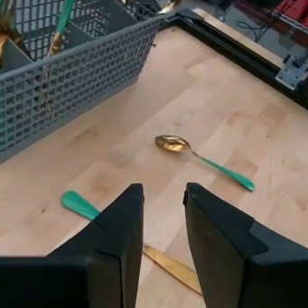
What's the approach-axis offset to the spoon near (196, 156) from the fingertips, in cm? 32.5
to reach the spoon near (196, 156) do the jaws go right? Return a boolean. true
